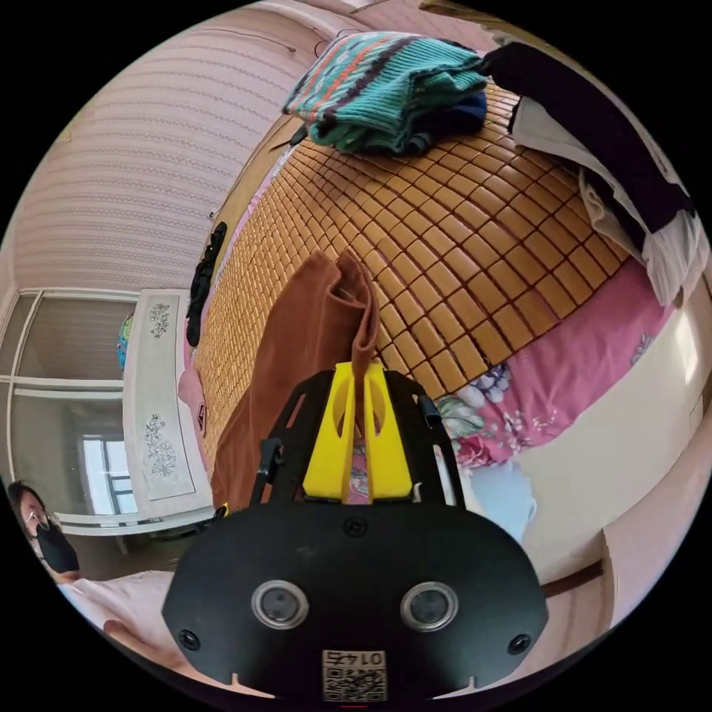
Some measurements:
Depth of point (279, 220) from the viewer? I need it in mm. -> 370 millimeters.
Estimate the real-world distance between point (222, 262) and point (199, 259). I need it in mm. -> 955 millimeters.
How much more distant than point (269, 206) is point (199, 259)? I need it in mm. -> 823 millimeters.
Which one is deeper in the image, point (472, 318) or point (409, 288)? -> Point (409, 288).
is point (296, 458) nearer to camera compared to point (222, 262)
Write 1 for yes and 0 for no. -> 1
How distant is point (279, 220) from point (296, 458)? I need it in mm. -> 473 millimeters.
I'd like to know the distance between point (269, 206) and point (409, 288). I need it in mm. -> 483 millimeters.
